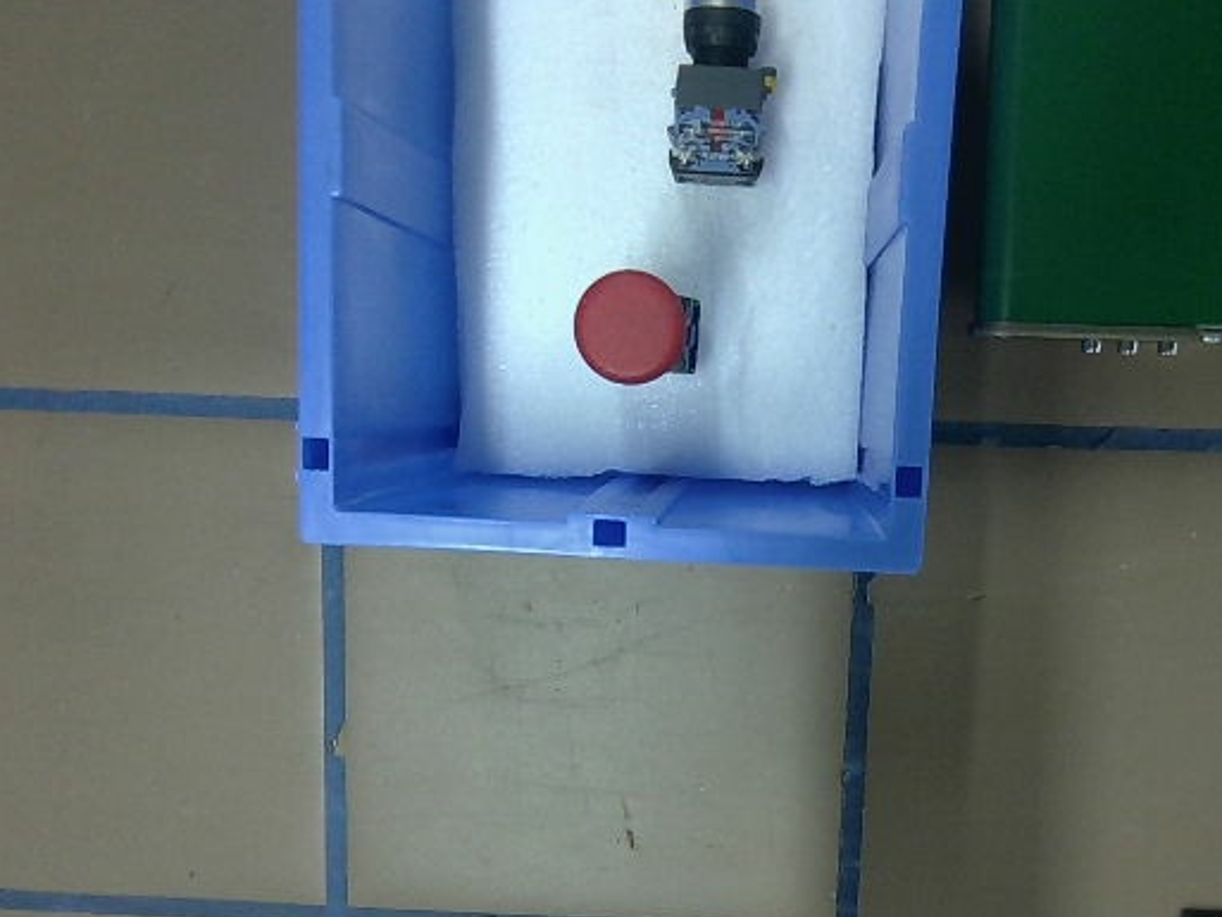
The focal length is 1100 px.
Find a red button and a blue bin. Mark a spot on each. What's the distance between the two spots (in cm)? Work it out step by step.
Red button: at (632, 327), depth ≈ 37.2 cm
Blue bin: at (368, 258), depth ≈ 37.0 cm
Offset in the image plane ≈ 9.1 cm
Depth offset = 37.2 - 37.0 = 0.2 cm
Distance = sqrt(offset in the image plane^2 + depth offset^2) = sqrt(9.1^2 + 0.2^2) = 9.1 cm
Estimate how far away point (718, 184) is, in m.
0.433
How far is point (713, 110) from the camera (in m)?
0.410
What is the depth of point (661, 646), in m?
0.502
